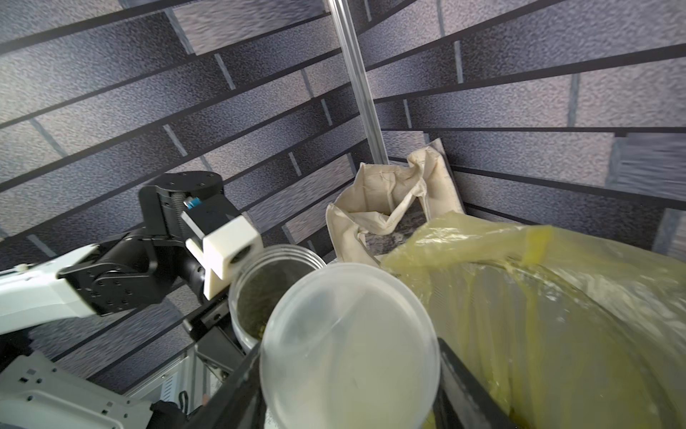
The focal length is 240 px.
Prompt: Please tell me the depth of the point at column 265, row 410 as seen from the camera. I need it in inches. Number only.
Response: 3.6

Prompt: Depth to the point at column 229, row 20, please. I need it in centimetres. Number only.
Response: 54.2

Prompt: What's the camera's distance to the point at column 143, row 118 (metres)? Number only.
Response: 0.517

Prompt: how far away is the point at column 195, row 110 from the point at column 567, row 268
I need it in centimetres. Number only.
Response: 69.5

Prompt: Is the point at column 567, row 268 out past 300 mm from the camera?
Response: no

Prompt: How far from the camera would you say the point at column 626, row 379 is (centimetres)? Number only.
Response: 17.4

